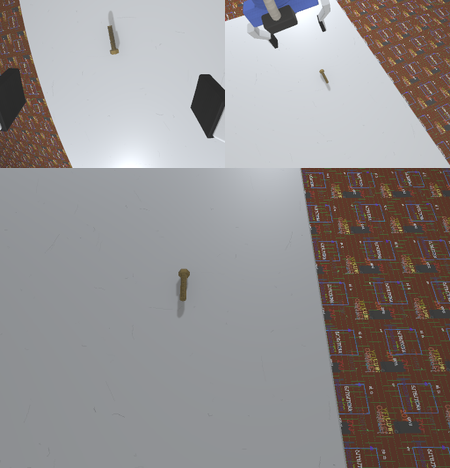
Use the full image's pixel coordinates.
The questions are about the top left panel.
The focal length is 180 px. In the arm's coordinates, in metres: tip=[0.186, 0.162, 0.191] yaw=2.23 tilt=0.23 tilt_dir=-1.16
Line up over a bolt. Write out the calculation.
Bolt: at (112, 41)
Where the gripper would land: (139, 29)
Gap right in the picture: about -0.040 m
Gap up in the picture: about -0.019 m
Picture right, in the arm's axes = (cos(yaw), sin(yaw)) = (cos(2.23), sin(2.23)) = (-0.612, 0.790)
Picture up, in the arm's axes = (-sin(yaw), cos(yaw)) = (-0.790, -0.612)
Move = gap right * picture right + gap up * picture up = -0.040 * (-0.612, 0.790) + (-0.019) * (-0.790, -0.612) = (0.039, -0.020) m
New position = tip + move = (0.186, 0.162) + (0.039, -0.020) = (0.225, 0.142) m
Length of the move = sqrt(0.039^2 + (-0.020)^2) = 0.044 m
Lined up already (within 0.02 m)? 0.044 >= 0.02, so no
